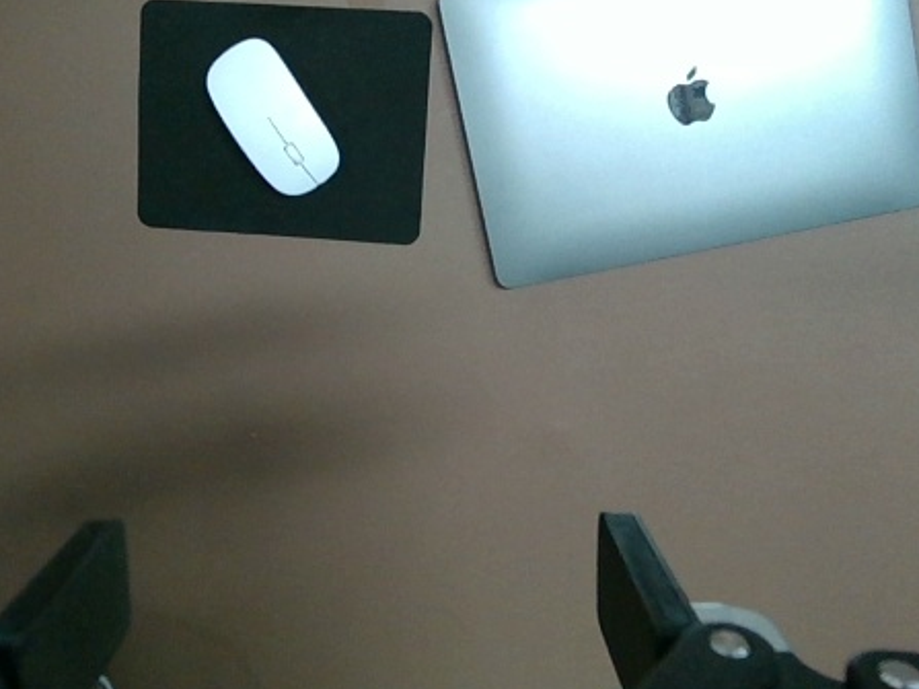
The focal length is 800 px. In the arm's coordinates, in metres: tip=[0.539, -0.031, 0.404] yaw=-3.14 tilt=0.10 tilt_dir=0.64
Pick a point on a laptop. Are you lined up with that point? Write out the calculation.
Laptop: pixel (691, 91)
Spot straight below the gripper: (448, 236)
Offset right in the picture ≈ 0.165 m
Offset up in the picture ≈ 0.098 m
Picture right, in the arm's axes = (cos(yaw), sin(yaw)) = (cos(-3.14), sin(-3.14)) = (-1.000, -0.002)
Picture up, in the arm's axes = (-sin(yaw), cos(yaw)) = (0.002, -1.000)
Move = offset right × picture right + offset up × picture up = 0.165 × (-1.000, -0.002) + 0.098 × (0.002, -1.000) = (-0.165, -0.098) m
Goal = tip + move = (0.539, -0.031) + (-0.165, -0.098) = (0.374, -0.129) m
Distance to move = √((-0.165)² + (-0.098)²) = 0.192 m
Lined up (within 0.02 m)? 0.192 ≥ 0.02, so no
